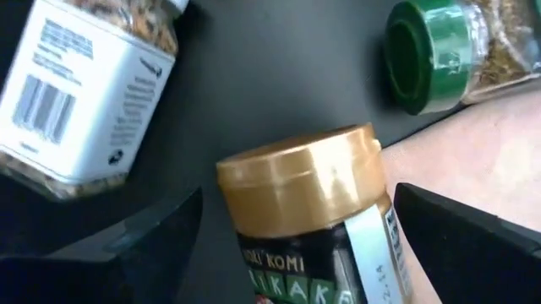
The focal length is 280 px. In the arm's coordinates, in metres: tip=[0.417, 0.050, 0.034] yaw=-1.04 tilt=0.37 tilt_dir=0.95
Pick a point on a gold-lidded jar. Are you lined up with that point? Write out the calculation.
Gold-lidded jar: pixel (319, 220)
Where the gripper would land: (297, 198)
Gap right in the image ≈ 0.008 m
Gap up in the image ≈ -0.001 m
Image right, in the arm's axes = (cos(yaw), sin(yaw)) = (cos(-1.04), sin(-1.04)) = (0.506, -0.862)
Image up, in the arm's axes = (-sin(yaw), cos(yaw)) = (0.862, 0.506)
Move = gap right * image right + gap up * image up = 0.008 * (0.506, -0.862) + (-0.001) * (0.862, 0.506) = (0.003, -0.007) m
New position = tip + move = (0.417, 0.050) + (0.003, -0.007) = (0.420, 0.043) m
Distance to move = sqrt(0.003^2 + (-0.007)^2) = 0.008 m
Lined up (within 0.02 m)? 0.008 < 0.02, so yes
